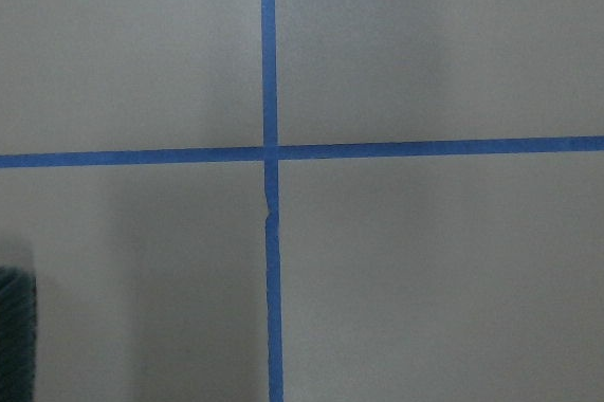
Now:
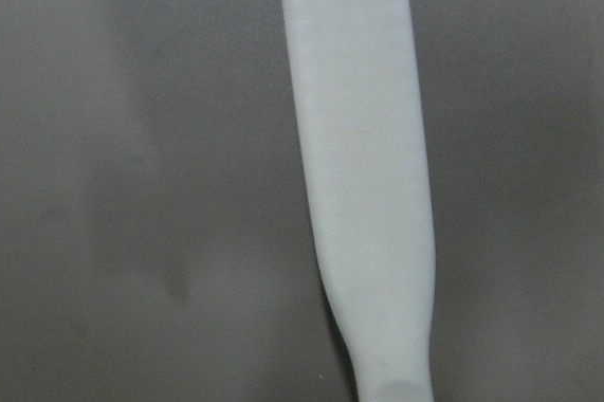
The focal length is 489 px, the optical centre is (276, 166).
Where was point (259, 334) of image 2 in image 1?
out of view
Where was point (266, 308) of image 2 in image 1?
out of view
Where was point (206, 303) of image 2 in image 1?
out of view
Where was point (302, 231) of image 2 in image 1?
out of view
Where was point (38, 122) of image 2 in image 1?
out of view
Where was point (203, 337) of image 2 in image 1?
out of view
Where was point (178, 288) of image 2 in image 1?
out of view
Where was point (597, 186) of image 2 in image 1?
out of view
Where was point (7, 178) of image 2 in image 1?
out of view
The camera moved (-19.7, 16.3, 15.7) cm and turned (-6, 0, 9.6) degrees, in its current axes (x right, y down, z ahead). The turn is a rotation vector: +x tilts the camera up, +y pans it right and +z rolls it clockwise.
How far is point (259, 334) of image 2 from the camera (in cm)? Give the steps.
Match in image 1: out of view, so can't triangulate
Depth by eye: about 22.3 cm
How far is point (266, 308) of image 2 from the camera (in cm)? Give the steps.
Match in image 1: out of view, so can't triangulate
Depth by eye: about 22.1 cm
